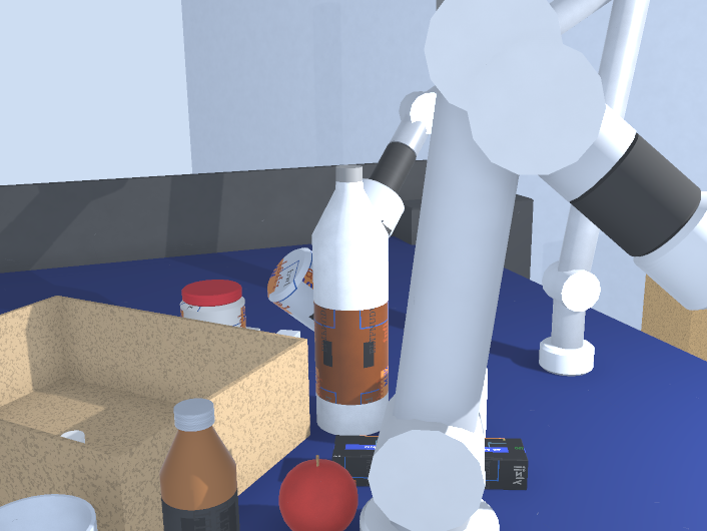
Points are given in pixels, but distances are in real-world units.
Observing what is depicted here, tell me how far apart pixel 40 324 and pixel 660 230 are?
802 mm

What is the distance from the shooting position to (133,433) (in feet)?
2.968

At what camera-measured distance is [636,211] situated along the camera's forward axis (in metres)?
0.551

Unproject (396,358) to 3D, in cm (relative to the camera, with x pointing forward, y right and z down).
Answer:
(113.2, 6.3, 13.7)

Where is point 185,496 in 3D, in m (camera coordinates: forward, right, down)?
(0.567, -0.124, 0.171)

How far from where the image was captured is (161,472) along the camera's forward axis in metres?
0.583

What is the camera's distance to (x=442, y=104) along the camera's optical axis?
56.7cm

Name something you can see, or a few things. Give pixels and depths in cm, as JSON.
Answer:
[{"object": "bottle", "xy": [350, 311], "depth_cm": 85.7}]

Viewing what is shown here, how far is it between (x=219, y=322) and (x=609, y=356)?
572 millimetres

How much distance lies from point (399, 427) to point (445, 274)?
13.4 cm

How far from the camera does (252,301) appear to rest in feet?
4.629

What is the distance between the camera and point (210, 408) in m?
0.577

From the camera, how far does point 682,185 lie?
0.553 m

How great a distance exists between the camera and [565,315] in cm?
105.2

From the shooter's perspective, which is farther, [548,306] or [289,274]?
[548,306]

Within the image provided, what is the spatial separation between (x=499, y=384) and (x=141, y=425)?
0.468 m

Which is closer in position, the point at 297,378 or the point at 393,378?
the point at 297,378
